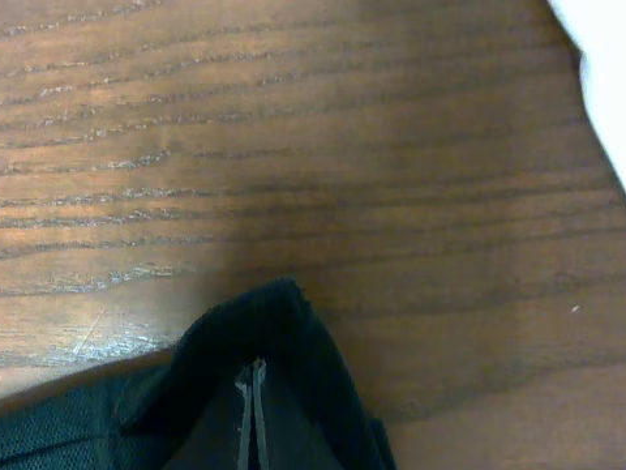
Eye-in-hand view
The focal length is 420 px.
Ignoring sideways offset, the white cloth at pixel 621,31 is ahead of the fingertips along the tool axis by 3 centimetres.
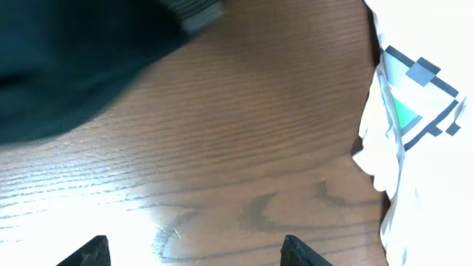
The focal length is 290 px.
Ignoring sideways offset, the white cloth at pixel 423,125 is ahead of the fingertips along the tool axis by 17 centimetres.
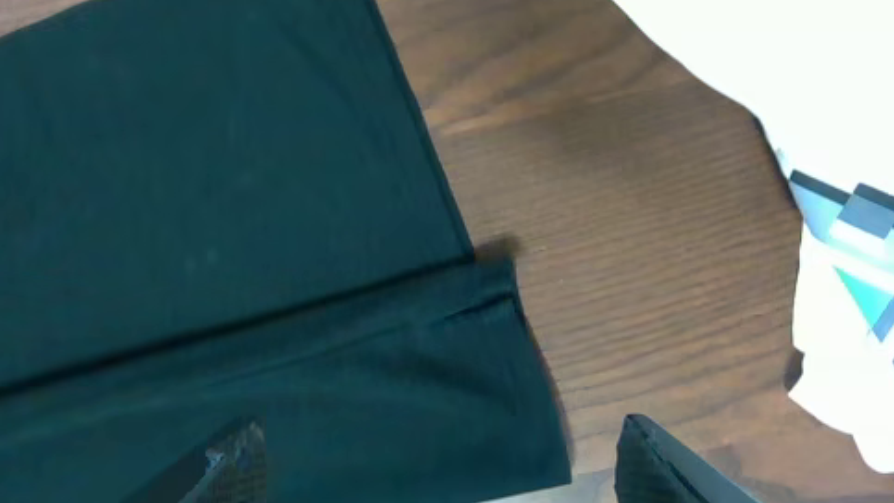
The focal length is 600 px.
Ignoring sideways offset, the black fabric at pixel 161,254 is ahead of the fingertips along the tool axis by 21 centimetres.
